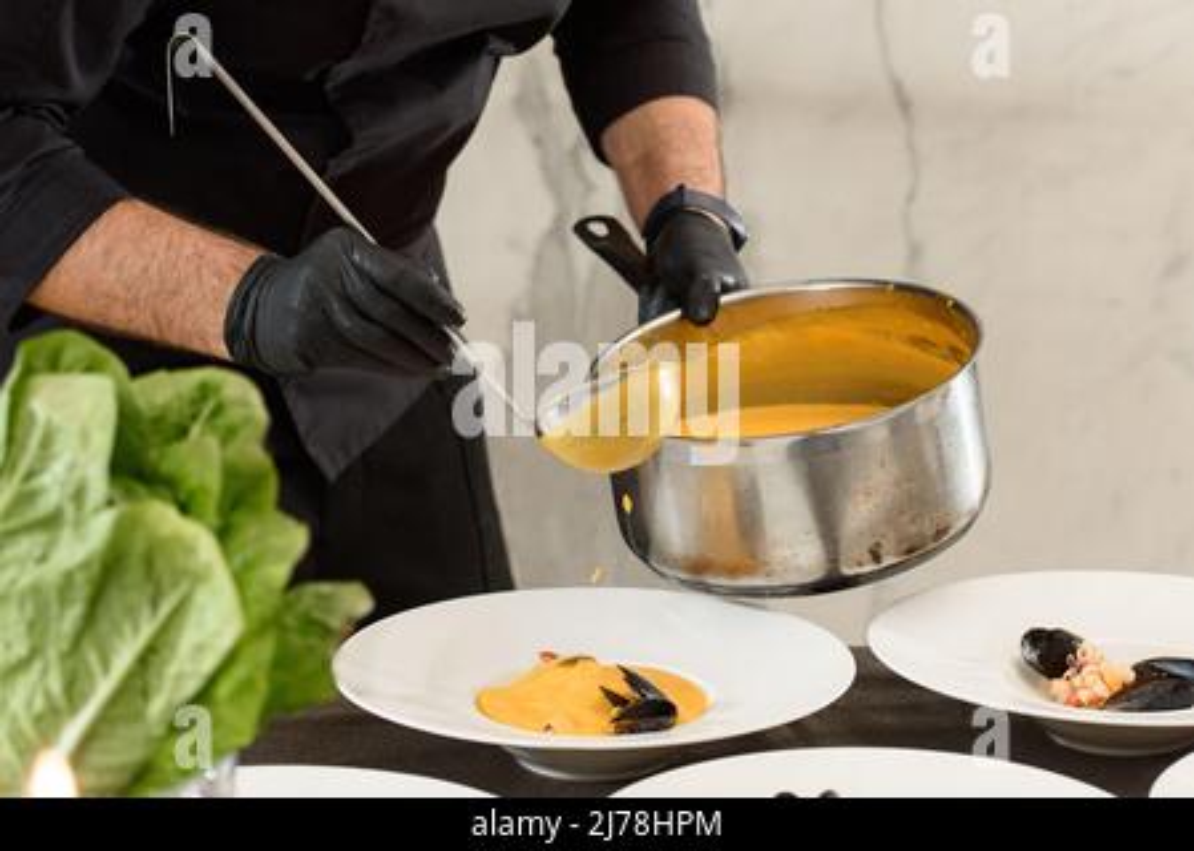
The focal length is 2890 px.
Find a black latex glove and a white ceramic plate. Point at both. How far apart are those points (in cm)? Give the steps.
Black latex glove: at (341, 312), depth ≈ 177.2 cm
White ceramic plate: at (607, 631), depth ≈ 173.6 cm
Difference across the image ≈ 25.3 cm
Depth difference = 177.2 - 173.6 = 3.6 cm
Straight-line distance = sqrt(difference across the image^2 + depth difference^2) = sqrt(25.3^2 + 3.6^2) = 25.6 cm
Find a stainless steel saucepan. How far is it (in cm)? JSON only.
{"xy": [817, 472], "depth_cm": 158.4}
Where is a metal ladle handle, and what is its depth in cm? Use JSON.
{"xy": [317, 190], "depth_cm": 187.2}
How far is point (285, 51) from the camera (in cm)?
198.3
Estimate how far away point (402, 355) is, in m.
1.80
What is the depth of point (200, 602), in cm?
119.7
